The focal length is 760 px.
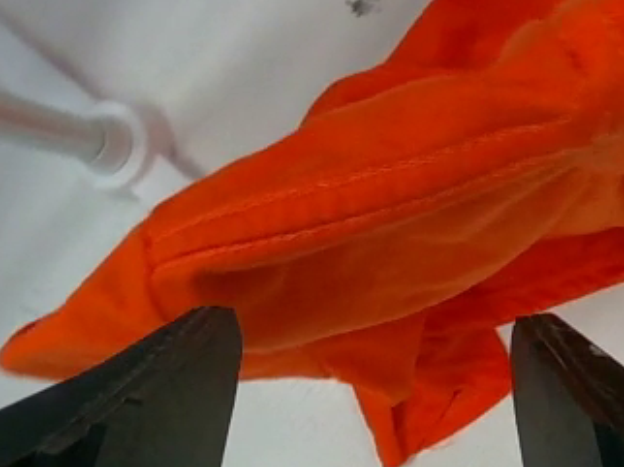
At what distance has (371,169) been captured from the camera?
0.146m

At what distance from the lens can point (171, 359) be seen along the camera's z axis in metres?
0.115

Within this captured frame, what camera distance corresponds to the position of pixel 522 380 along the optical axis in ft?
0.451

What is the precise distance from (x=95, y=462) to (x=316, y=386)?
37.0 cm

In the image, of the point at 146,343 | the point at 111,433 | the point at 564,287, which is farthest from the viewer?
the point at 564,287

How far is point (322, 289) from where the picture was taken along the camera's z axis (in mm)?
192

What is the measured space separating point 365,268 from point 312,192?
5.0cm

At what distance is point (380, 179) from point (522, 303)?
27.7cm

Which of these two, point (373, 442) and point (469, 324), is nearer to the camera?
point (469, 324)

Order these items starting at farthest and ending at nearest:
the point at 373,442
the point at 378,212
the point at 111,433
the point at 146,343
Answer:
1. the point at 373,442
2. the point at 378,212
3. the point at 146,343
4. the point at 111,433

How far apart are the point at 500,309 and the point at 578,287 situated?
43 mm

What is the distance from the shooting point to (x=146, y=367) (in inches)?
4.35

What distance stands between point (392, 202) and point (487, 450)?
0.306 meters

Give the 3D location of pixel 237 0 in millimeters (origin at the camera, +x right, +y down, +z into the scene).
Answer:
(-45, -143, 475)

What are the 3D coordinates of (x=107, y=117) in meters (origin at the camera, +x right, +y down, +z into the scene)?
(-0.120, -0.069, 0.466)

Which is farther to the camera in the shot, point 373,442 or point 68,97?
point 68,97

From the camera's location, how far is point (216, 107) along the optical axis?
1.568ft

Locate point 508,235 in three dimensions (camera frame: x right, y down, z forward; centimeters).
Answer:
(5.5, 0.1, 20.8)

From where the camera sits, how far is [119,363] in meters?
0.112

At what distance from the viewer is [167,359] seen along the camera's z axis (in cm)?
11.4

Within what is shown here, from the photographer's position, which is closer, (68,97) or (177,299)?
(177,299)

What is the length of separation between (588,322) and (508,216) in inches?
8.84

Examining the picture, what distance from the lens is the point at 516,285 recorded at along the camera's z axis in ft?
1.313
